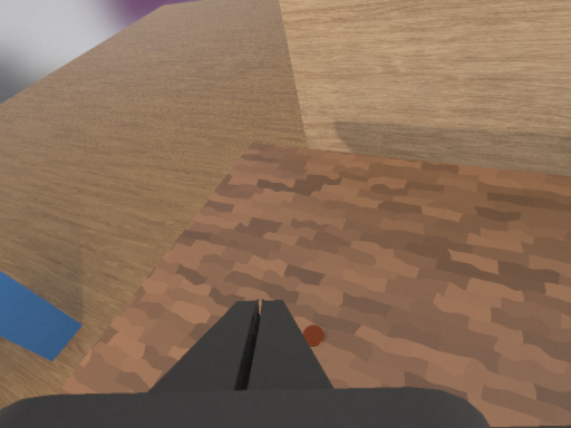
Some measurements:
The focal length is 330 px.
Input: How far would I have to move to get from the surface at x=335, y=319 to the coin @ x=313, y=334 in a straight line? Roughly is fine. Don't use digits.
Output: twenty-eight millimetres
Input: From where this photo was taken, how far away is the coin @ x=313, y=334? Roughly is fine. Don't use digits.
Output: three hundred thirty-eight millimetres
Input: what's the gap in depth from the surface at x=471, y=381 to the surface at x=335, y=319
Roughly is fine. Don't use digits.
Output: sixty-two millimetres
